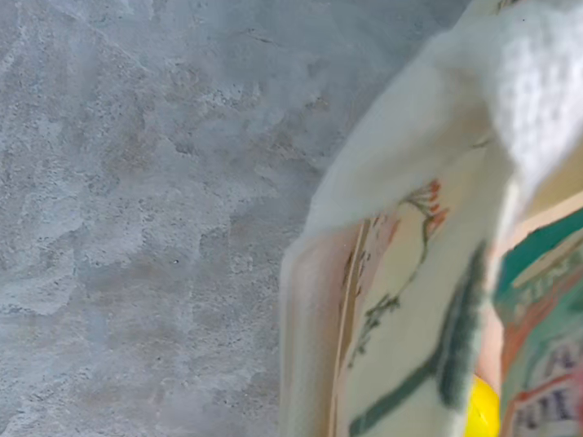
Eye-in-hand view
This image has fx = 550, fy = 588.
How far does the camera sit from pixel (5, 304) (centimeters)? ~33.9 cm.
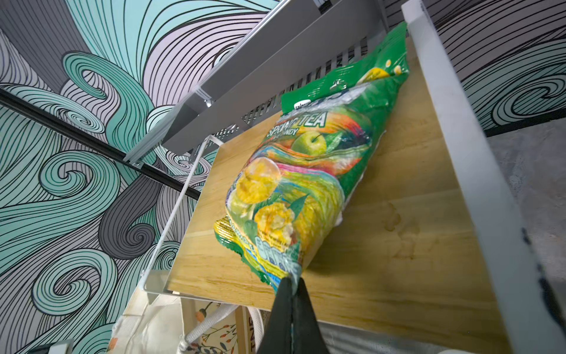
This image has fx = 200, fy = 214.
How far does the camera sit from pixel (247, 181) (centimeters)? ~12.4 cm.
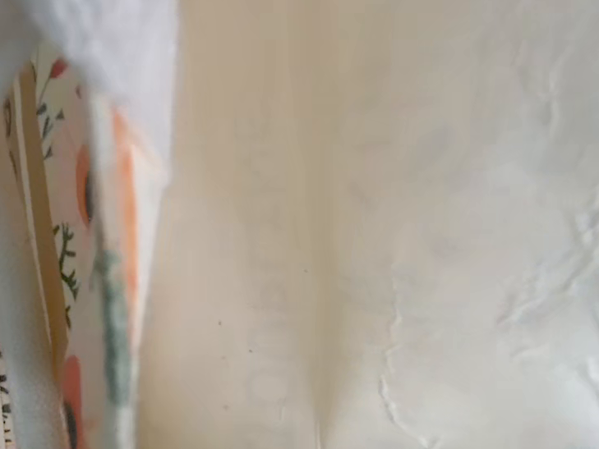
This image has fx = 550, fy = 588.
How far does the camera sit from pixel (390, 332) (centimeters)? ~27.2 cm.
